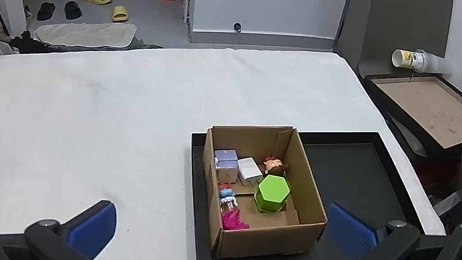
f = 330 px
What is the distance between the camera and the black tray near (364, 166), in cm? 59.8 centimeters
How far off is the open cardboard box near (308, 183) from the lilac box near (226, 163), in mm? 132 millimeters
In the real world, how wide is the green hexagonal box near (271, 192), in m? 0.047 meters
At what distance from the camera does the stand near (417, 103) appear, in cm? 82.3 centimeters
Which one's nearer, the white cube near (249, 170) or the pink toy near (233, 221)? The pink toy
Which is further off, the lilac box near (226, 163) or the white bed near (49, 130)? The white bed
